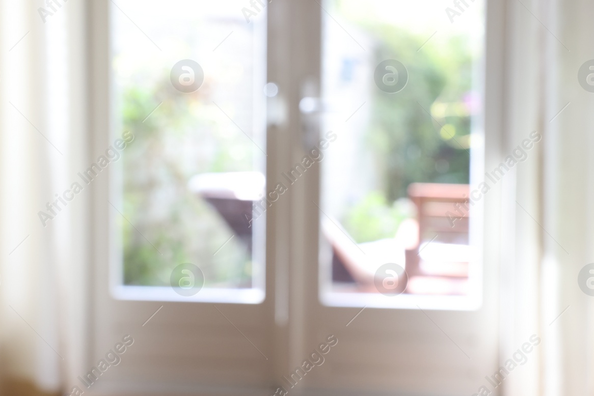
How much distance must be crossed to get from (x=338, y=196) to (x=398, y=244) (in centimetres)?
26

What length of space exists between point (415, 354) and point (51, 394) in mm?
1194

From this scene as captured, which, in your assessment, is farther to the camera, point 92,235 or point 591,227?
point 92,235

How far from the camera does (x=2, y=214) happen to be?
2060 mm

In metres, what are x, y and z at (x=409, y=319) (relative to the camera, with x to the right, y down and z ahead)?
(0.37, 0.40, 2.13)

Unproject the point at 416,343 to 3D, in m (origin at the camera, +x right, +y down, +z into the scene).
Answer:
(0.40, 0.48, 2.14)

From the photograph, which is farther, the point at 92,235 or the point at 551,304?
the point at 92,235

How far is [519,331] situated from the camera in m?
1.98

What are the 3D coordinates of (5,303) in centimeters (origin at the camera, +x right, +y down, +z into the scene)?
(-95, 34, 209)

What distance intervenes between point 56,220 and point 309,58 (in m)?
0.98

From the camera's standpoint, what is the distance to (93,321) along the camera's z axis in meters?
2.25

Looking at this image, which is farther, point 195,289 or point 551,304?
point 195,289

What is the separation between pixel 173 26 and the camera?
7.03ft

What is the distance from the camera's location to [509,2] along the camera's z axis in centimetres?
200

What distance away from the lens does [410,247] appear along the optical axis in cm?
215

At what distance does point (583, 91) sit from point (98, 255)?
5.40 ft

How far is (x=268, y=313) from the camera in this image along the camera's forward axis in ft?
7.22

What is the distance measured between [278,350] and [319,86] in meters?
0.90

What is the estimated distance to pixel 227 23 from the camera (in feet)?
6.96

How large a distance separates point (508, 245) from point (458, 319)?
0.98 feet

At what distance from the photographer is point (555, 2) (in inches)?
71.6
